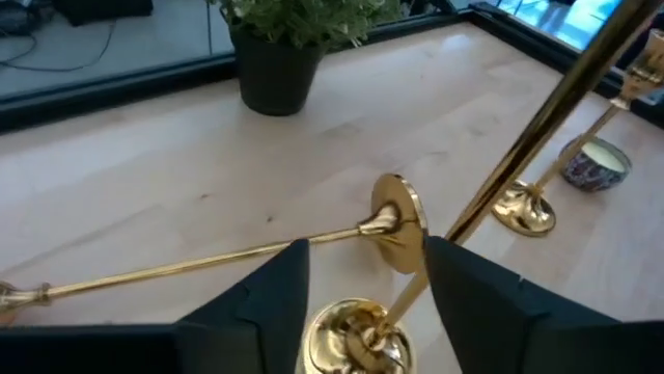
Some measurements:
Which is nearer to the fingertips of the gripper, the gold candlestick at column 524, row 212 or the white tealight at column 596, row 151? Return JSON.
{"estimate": "gold candlestick"}

